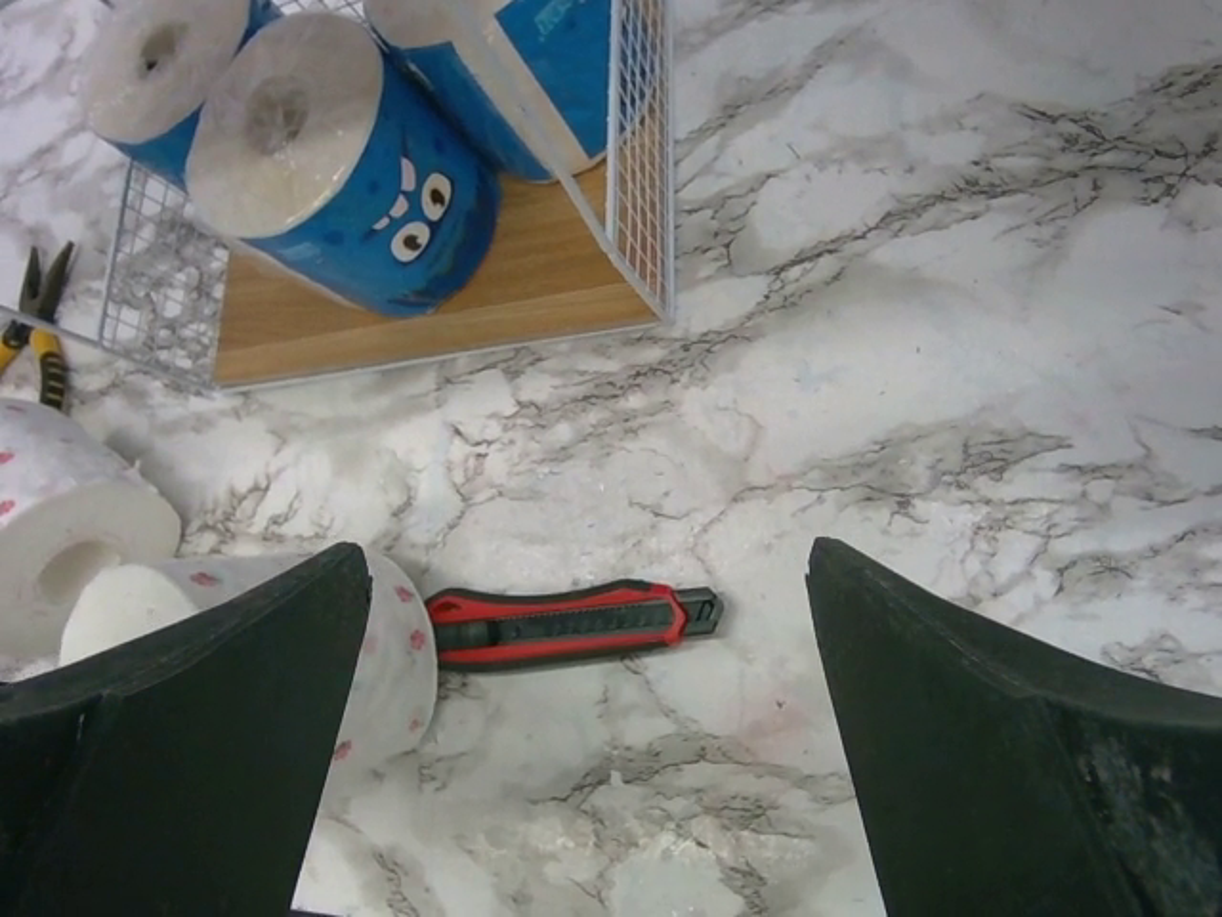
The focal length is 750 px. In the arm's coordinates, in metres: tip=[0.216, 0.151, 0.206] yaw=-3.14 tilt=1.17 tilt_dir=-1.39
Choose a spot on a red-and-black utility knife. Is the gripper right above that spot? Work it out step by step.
Red-and-black utility knife: at (485, 631)
Going straight down, the gripper lands at: (775, 615)
Offset right in the picture ≈ -0.131 m
Offset up in the picture ≈ -0.005 m
Picture right, in the arm's axes = (cos(yaw), sin(yaw)) = (cos(-3.14), sin(-3.14)) = (-1.000, -0.002)
Picture up, in the arm's axes = (-sin(yaw), cos(yaw)) = (0.002, -1.000)
Move = offset right × picture right + offset up × picture up = -0.131 × (-1.000, -0.002) + (-0.005) × (0.002, -1.000) = (0.131, 0.005) m
Target = tip + move = (0.216, 0.151) + (0.131, 0.005) = (0.347, 0.156) m
Length of the move = √(0.131² + 0.005²) = 0.131 m
Lined up (within 0.02 m)? 0.131 ≥ 0.02, so no
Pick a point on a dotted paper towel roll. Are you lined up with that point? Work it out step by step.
Dotted paper towel roll: at (83, 514)
Going straight down, the gripper lands at: (775, 615)
Offset right in the picture ≈ -0.352 m
Offset up in the picture ≈ 0.059 m
Picture right, in the arm's axes = (cos(yaw), sin(yaw)) = (cos(-3.14), sin(-3.14)) = (-1.000, -0.002)
Picture up, in the arm's axes = (-sin(yaw), cos(yaw)) = (0.002, -1.000)
Move = offset right × picture right + offset up × picture up = -0.352 × (-1.000, -0.002) + 0.059 × (0.002, -1.000) = (0.352, -0.058) m
Target = tip + move = (0.216, 0.151) + (0.352, -0.058) = (0.568, 0.093) m
Length of the move = √(0.352² + (-0.058)²) = 0.357 m
Lined up (within 0.02 m)? 0.357 ≥ 0.02, so no
